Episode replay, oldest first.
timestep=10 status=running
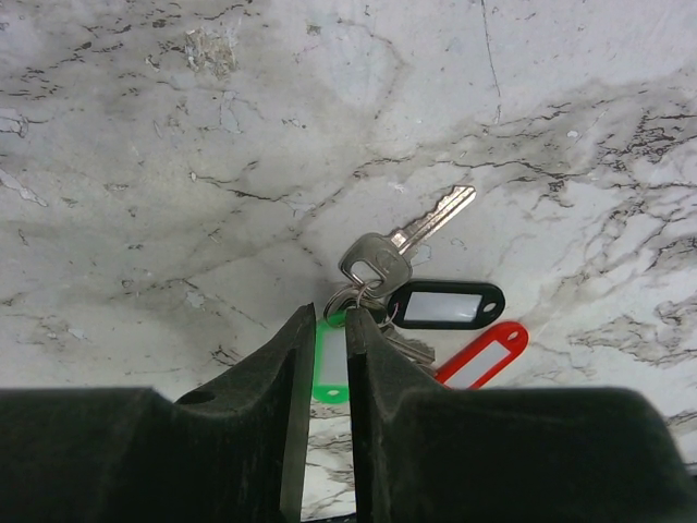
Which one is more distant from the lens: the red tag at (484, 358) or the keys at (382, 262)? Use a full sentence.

Of the two, the red tag at (484, 358) and the keys at (382, 262), the farther is the red tag.

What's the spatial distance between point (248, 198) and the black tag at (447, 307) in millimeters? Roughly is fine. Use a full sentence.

A string stretched from point (248, 198) to the black tag at (447, 307) would measure 85 mm.

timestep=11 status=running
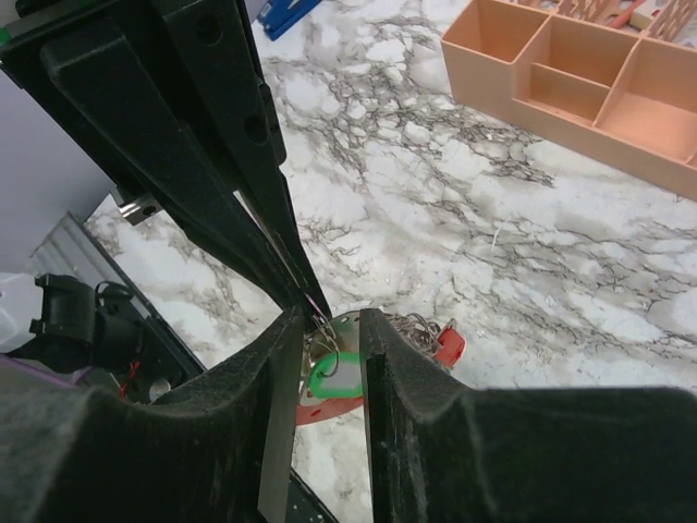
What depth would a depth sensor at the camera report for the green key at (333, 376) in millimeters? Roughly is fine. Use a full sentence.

Measured from the camera, the green key at (333, 376) is 181 mm away.

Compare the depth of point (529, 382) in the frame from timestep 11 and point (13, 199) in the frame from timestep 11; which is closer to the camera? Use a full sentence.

Measured from the camera, the closer of point (529, 382) in the frame from timestep 11 and point (13, 199) in the frame from timestep 11 is point (529, 382) in the frame from timestep 11.

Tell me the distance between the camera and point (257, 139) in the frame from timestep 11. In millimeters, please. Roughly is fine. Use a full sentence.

The depth of point (257, 139) in the frame from timestep 11 is 144 mm.

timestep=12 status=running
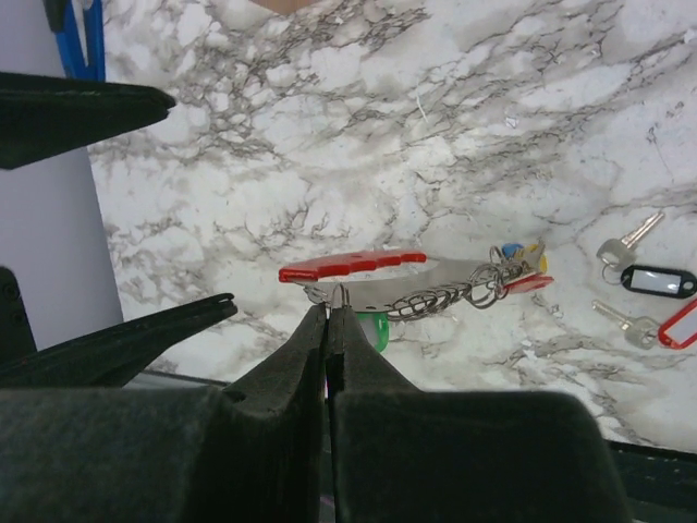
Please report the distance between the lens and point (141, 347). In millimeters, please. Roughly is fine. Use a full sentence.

By my estimate, point (141, 347) is 120 mm from the camera.

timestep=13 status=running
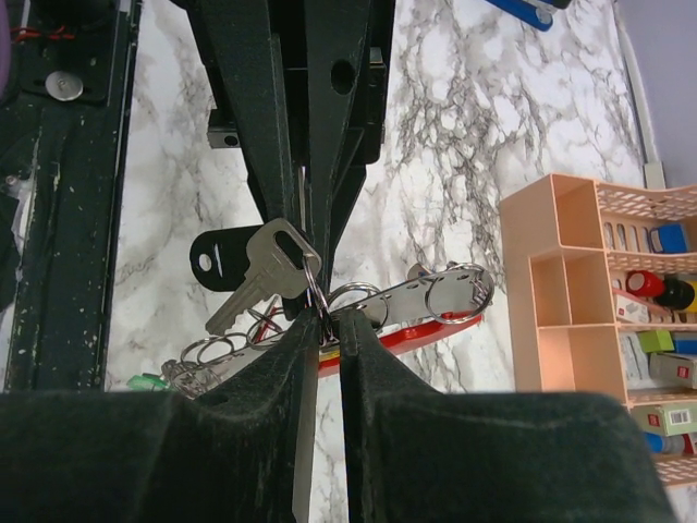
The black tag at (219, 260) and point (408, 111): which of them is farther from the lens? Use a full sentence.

Comparing point (408, 111) and the black tag at (219, 260), the more distant object is point (408, 111).

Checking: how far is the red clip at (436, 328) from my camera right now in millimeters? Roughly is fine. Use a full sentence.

The camera depth at the red clip at (436, 328) is 150 mm.

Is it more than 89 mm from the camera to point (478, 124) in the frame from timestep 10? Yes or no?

Yes.

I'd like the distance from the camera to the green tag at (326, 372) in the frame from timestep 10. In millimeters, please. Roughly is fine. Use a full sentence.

The estimated depth of the green tag at (326, 372) in the frame from timestep 10 from the camera is 175 mm.

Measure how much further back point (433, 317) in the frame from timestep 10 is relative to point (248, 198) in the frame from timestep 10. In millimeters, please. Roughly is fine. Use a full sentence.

From the camera, point (433, 317) in the frame from timestep 10 is more distant than point (248, 198) in the frame from timestep 10 by 32 mm.

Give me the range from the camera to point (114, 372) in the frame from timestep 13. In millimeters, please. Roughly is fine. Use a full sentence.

The estimated depth of point (114, 372) in the frame from timestep 13 from the camera is 361 mm.

